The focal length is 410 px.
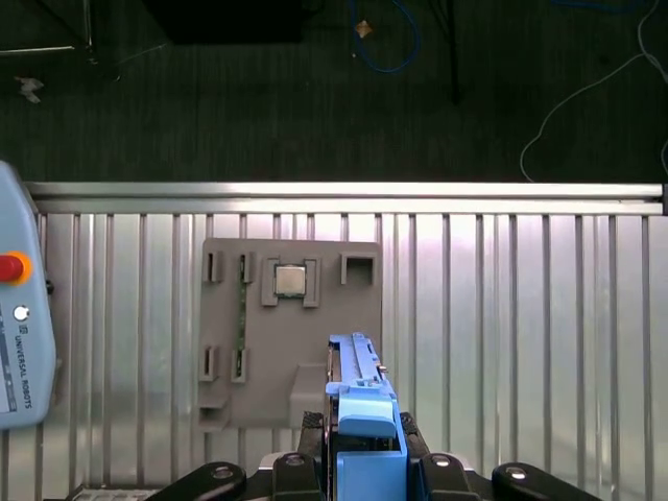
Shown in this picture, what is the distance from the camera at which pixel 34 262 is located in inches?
17.41

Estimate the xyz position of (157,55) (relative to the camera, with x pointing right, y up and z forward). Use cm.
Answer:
(-56.5, 63.6, 130.4)

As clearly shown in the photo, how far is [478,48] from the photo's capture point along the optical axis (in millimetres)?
1315

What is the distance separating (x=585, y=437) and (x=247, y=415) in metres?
0.40

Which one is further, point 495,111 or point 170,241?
point 495,111

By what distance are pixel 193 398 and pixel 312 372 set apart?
0.495ft

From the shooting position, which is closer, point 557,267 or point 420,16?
point 557,267

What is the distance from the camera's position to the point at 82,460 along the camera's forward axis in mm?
477

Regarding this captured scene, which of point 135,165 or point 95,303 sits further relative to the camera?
point 135,165

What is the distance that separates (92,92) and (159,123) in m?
0.24

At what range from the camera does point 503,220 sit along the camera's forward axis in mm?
487

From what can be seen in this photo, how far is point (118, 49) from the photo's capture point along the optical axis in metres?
1.30

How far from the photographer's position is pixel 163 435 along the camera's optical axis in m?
0.48

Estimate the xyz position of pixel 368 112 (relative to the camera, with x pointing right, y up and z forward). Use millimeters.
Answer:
(110, 452, 1303)

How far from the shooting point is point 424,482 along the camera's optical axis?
0.10 meters

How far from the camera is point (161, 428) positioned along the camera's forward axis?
47.7 cm

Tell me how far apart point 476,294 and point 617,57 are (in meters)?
1.32
